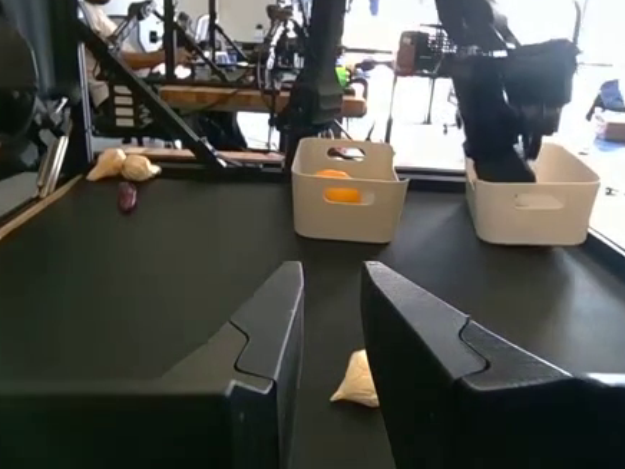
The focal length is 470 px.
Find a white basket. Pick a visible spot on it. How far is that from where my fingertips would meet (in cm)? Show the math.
Where the fingertips would meet: at (342, 291), depth ~ 10.9 cm
White basket: at (361, 223), depth ~ 56.0 cm
Ahead = object depth - fingertip depth = 56.0 - 10.9 = 45.1 cm
Right of the fingertips ~ 6.8 cm
Down from the fingertips ~ -0.6 cm
Straight-line distance = sqrt(ahead**2 + right**2 + down**2) = sqrt(45.1**2 + 6.8**2 + (-0.6)**2) = 45.6 cm
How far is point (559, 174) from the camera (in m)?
0.623
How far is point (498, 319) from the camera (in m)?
0.419
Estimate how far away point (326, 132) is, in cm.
75.3
